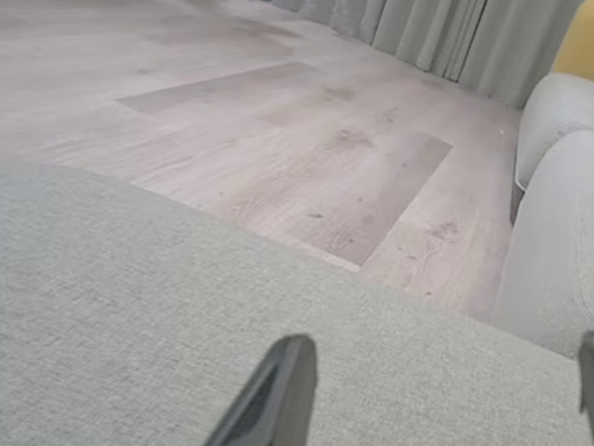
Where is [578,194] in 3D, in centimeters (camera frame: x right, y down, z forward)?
(42.2, -4.8, 96.1)

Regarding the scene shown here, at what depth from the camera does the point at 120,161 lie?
4.649ft

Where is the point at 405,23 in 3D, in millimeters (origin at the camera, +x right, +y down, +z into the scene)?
(581, -1054, 3631)

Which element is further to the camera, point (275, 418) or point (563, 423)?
point (563, 423)

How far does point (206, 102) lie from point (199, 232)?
1.530m

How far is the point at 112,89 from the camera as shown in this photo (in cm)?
179.8

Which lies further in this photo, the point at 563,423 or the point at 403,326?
the point at 403,326

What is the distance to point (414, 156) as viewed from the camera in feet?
6.776

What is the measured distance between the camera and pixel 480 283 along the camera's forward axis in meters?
1.371

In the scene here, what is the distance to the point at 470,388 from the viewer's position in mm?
333

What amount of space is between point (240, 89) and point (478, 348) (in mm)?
1828

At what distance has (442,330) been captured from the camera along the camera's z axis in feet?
1.298

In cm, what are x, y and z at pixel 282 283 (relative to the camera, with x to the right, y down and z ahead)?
(-0.7, 3.5, 40.0)

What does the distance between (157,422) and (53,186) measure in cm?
23.5

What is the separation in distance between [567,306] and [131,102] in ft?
4.429

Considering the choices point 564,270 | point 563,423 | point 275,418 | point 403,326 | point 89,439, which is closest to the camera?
point 275,418

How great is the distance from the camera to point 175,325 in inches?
12.85

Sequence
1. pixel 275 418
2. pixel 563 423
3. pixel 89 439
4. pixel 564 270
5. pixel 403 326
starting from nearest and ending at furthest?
pixel 275 418, pixel 89 439, pixel 563 423, pixel 403 326, pixel 564 270

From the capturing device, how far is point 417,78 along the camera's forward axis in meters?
3.307

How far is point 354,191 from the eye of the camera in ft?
5.407

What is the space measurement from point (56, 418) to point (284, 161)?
1460mm

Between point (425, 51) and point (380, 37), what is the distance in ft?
0.841
